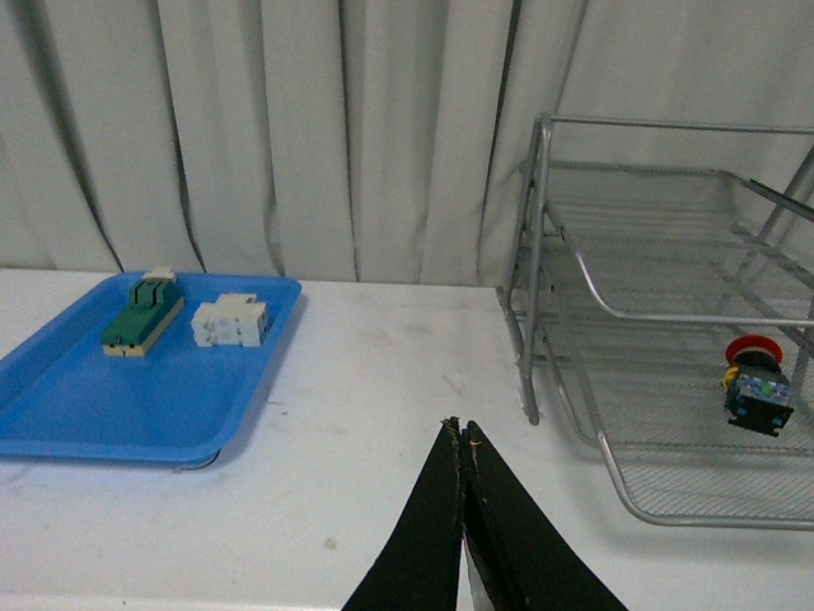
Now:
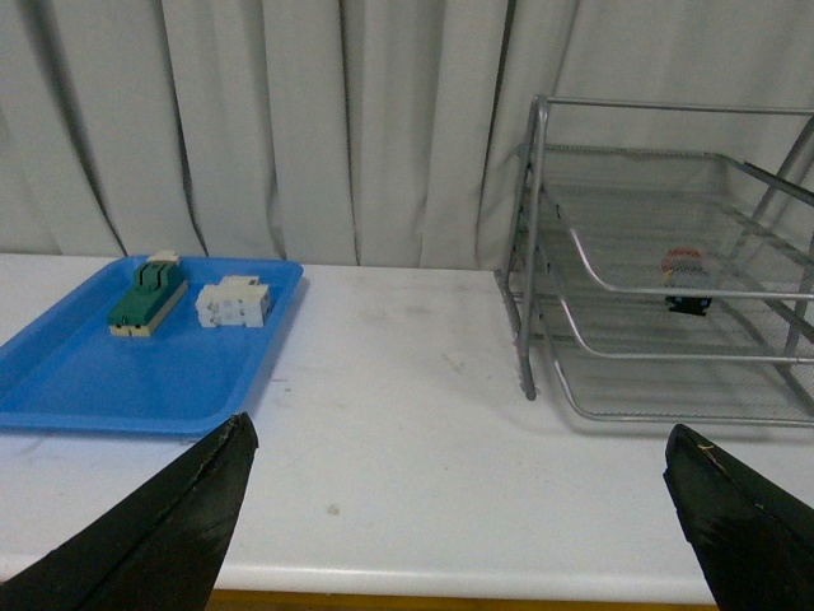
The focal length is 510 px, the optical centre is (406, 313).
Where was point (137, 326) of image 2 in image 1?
[132, 346]
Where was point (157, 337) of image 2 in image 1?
[151, 358]
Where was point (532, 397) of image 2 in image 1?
[535, 422]
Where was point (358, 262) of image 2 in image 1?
[357, 279]
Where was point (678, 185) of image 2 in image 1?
[683, 202]
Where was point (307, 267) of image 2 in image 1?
[305, 284]
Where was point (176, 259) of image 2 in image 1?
[172, 276]
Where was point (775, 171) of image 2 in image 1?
[782, 189]
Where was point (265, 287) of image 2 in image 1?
[262, 305]
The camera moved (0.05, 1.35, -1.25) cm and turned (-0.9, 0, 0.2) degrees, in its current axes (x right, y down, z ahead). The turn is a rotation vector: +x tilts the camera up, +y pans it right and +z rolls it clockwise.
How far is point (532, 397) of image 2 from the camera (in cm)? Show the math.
Match in image 1: (535, 422)
Lens distortion: small
Corrected for the turn = (535, 422) rotated by (0.9, 0, -0.2) degrees = (535, 413)
Disparity in y = 413 − 397 = 16 px
Pixels from centre = 413 − 313 = 100 px
Depth = (focal length × move down − pixels from centre × move ahead) ÷ disparity = (510 × 1.35 − 100 × (-1.25)) ÷ 16 = (688.5 − (-125)) ÷ 16 = 813.5 ÷ 16 = 50.8 cm
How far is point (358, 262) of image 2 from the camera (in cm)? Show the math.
Match in image 1: (357, 279)
Lens distortion: small
Corrected for the turn = (357, 279) rotated by (0.9, 0, -0.2) degrees = (357, 271)
Disparity in y = 271 − 262 = 9 px, too small to triangulate
Depth ≈ 74.6 cm
